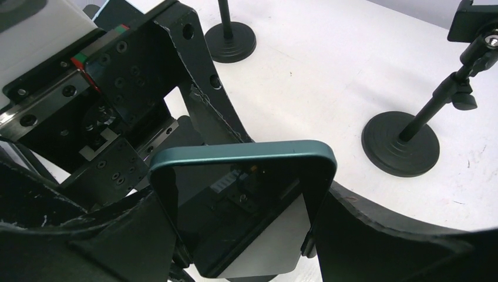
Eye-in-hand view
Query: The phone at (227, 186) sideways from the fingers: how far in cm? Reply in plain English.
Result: Relative to the jaws, the side-to-side position of the phone is 0.7 cm to the left.
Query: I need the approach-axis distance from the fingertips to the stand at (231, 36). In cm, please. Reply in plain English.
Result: Depth-wise, along the approach, the stand at (231, 36) lies in front of the fingers by 42.1 cm.
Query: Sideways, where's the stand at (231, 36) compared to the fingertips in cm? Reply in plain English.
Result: The side-to-side move that centers the gripper on the stand at (231, 36) is 3.6 cm to the left.
